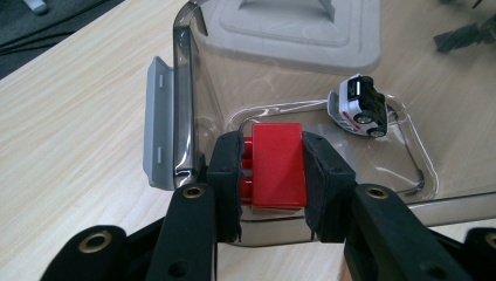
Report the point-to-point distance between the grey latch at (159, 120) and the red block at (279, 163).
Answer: 8.5 centimetres
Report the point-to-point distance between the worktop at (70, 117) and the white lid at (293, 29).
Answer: 28.3 centimetres
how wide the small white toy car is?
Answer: 6.0 centimetres
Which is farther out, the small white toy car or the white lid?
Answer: The white lid
